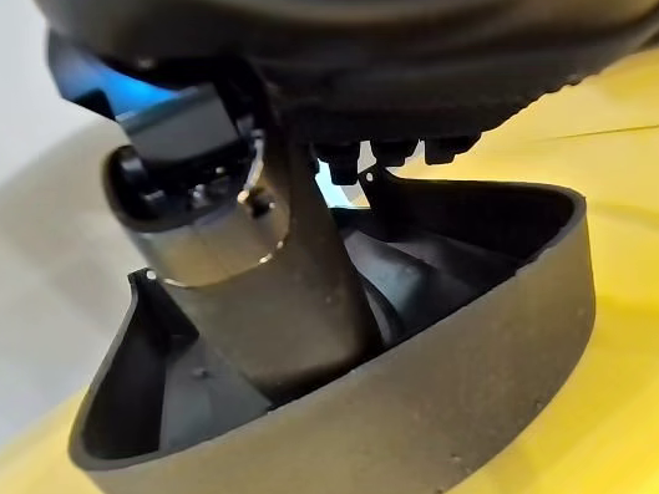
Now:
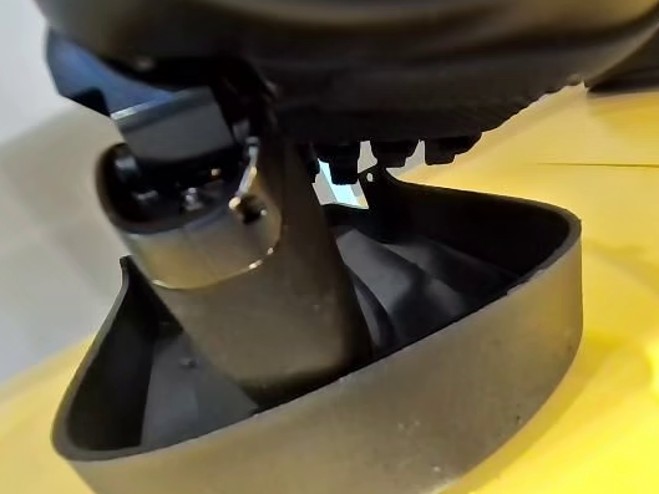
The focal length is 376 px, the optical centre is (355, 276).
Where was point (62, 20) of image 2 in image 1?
on the gripper
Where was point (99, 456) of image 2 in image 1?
on the gripper
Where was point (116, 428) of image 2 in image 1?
on the gripper
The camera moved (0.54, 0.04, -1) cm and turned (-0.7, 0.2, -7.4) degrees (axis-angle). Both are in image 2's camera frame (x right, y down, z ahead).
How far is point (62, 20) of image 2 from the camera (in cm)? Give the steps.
In image 1: it moves with the camera, so can't triangulate
Depth ≈ 4.8 cm
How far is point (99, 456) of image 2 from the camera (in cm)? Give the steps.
In image 1: it moves with the camera, so can't triangulate
Depth ≈ 6.5 cm
